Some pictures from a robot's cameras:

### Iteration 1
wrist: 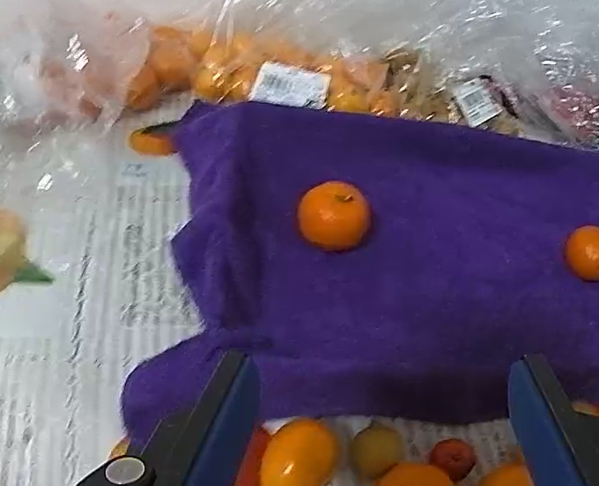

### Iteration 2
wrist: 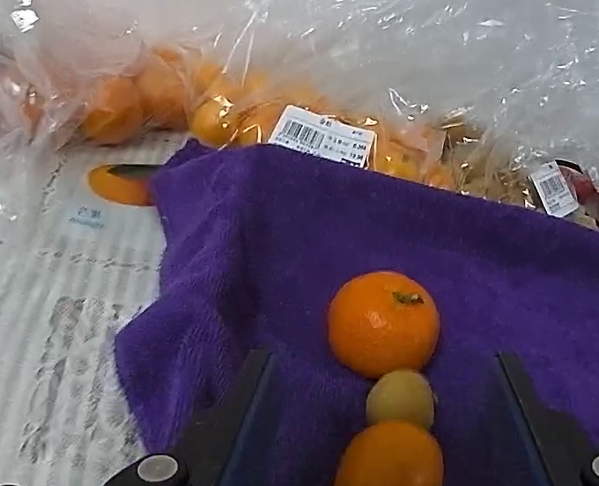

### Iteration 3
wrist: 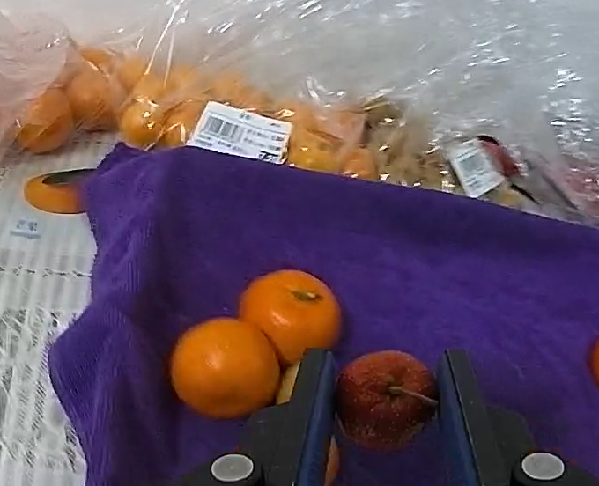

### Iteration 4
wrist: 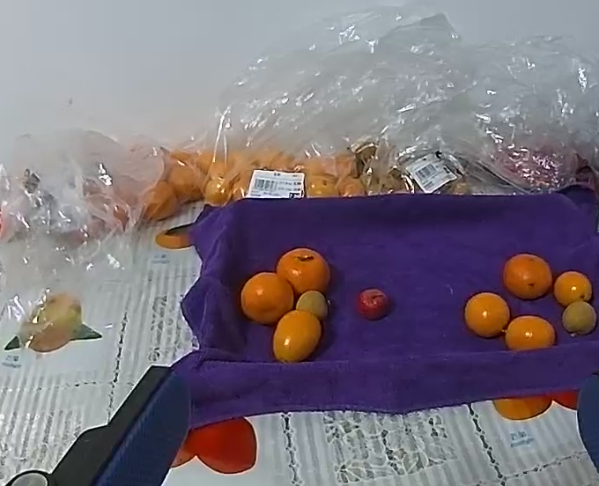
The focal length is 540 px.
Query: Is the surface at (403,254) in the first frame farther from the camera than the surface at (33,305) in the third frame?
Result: Yes.
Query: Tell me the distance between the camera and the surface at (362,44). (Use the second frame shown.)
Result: Approx. 335 millimetres.
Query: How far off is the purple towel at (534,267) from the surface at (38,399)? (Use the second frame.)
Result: Approx. 257 millimetres.
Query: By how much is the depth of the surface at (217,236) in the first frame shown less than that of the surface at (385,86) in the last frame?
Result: 284 millimetres.
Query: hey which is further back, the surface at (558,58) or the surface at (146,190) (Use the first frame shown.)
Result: The surface at (558,58).
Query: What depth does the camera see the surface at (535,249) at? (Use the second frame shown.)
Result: Approx. 284 millimetres.
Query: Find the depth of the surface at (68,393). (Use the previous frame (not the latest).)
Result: Approx. 178 millimetres.
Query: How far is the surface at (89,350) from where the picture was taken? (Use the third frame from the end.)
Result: Approx. 190 millimetres.
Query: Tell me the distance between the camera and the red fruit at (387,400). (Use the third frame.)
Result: Approx. 106 millimetres.
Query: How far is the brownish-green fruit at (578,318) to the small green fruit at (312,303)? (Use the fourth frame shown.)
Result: Approx. 208 millimetres.
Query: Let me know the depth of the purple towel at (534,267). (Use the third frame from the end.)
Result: Approx. 286 millimetres.
